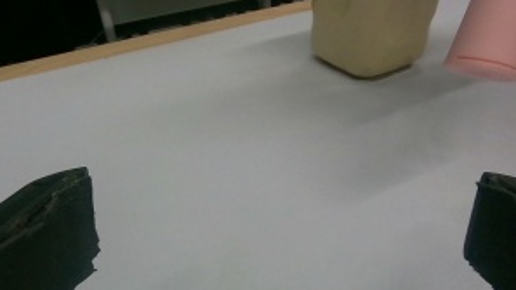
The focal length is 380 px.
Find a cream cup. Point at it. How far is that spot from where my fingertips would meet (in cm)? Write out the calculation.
Where the fingertips would meet: at (277, 195), depth ~ 11.4 cm
Cream cup: at (370, 14), depth ~ 28.5 cm
Ahead = object depth - fingertip depth = 28.5 - 11.4 = 17.1 cm
Right of the fingertips ~ 8.6 cm
Down from the fingertips ~ -12.6 cm
Straight-line distance = sqrt(ahead**2 + right**2 + down**2) = sqrt(17.1**2 + 8.6**2 + (-12.6)**2) = 22.9 cm
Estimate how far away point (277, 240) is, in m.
0.20
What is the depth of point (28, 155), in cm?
26.3
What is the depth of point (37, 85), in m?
0.35
